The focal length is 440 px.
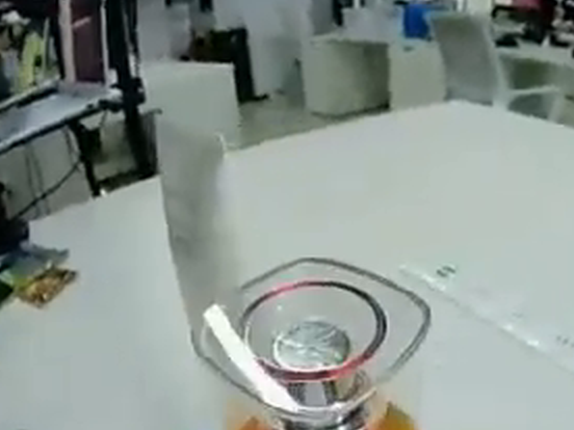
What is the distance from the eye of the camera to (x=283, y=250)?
1.414 ft

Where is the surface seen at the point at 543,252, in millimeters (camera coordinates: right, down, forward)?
(245, 33, 370)

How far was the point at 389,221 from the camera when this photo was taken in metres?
0.46

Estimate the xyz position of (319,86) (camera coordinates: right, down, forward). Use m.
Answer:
(0.256, -1.076, 3.555)

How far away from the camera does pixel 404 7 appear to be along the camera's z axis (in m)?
2.71

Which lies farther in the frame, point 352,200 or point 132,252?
point 352,200

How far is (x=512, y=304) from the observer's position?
1.023ft

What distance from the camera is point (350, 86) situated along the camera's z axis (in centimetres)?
357.6

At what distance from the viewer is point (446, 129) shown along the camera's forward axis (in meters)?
0.76

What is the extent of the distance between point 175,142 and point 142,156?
86.1cm

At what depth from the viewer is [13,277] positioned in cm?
44.4

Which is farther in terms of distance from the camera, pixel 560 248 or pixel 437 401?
pixel 560 248

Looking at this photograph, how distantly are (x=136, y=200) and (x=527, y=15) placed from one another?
17.879 ft

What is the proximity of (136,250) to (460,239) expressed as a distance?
13.56 inches

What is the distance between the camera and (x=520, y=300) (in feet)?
1.03

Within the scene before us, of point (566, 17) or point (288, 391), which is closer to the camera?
point (288, 391)

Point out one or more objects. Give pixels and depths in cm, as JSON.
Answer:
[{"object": "bottle", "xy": [312, 412], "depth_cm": 7.1}]

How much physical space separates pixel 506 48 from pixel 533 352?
98.61 inches
